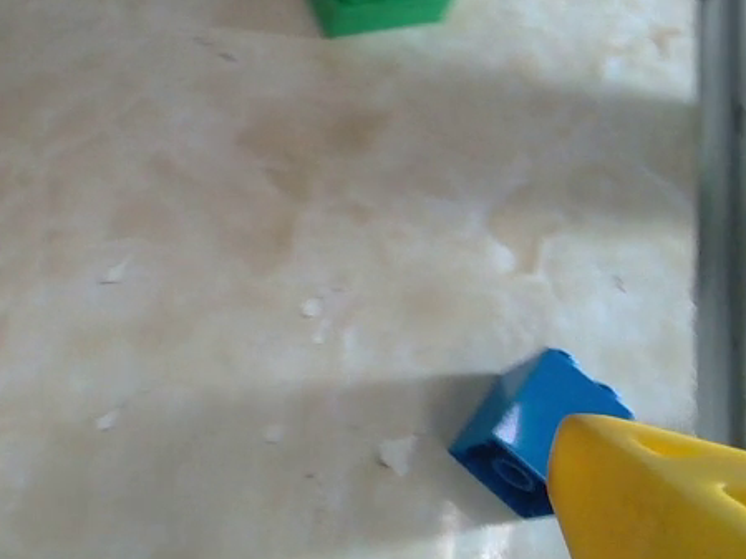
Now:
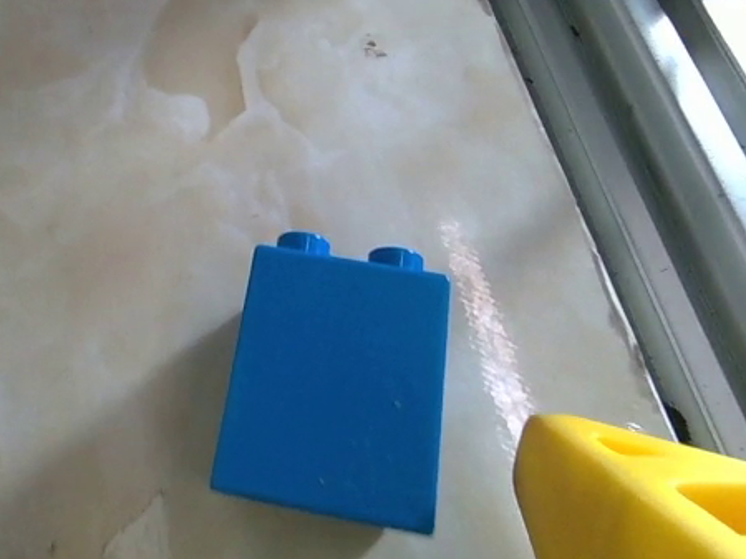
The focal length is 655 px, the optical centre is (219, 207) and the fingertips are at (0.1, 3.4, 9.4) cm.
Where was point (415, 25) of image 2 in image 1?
[647, 285]
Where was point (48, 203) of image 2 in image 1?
[412, 259]
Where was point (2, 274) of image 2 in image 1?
[375, 281]
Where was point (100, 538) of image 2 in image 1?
[379, 436]
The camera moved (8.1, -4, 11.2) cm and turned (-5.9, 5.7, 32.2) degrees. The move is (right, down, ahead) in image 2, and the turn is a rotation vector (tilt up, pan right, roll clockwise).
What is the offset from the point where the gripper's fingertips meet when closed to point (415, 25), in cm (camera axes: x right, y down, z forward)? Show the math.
Same point in image 1: (647, 285)
Lens distortion: small
Without the rotation = (647, 285) rotated by (5.9, -5.7, -32.2) degrees = (526, 7)
Parallax in x = 526 − 415 = 111 px
Pixels from centre = 526 − 219 = 307 px
Depth = (focal length × move right − pixels from centre × move ahead) / parallax = (655 × 8.1 − 307 × 11.2) / 111 = (5305.5 − 3438.4) / 111 = 1867.1 / 111 = 16.8 cm
Right of the camera = (x − centre x) × depth / focal length = (415 − 219) × 16.8 / 655 = 5.0 cm
Down from the camera = (y − centre y) × depth / focal length = (25 − 207) × 16.8 / 655 = -4.7 cm
Offset = (right, down, depth) − fingertips = (5.0, -4.7, 16.8) − (0.1, 3.4, 9.4) = (4.9, -8.1, 7.4) cm
Would closing now pinch that exact spot? no
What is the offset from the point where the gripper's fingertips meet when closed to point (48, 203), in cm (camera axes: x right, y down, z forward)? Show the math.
Same point in image 1: (412, 259)
Lens distortion: small
Without the rotation = (412, 259) rotated by (5.9, -5.7, -32.2) degrees = (327, 103)
Parallax in x = 327 − 48 = 279 px
Pixels from centre = 327 − 219 = 108 px
Depth = (focal length × move right − pixels from centre × move ahead) / parallax = (655 × 8.1 − 108 × 11.2) / 279 = (5305.5 − 1209.6) / 279 = 4095.9 / 279 = 14.7 cm
Right of the camera = (x − centre x) × depth / focal length = (48 − 219) × 14.7 / 655 = -3.8 cm
Down from the camera = (y − centre y) × depth / focal length = (203 − 207) × 14.7 / 655 = -0.1 cm
Offset = (right, down, depth) − fingertips = (-3.8, -0.1, 14.7) − (0.1, 3.4, 9.4) = (-3.9, -3.5, 5.3) cm
Would closing now pinch that exact spot? no
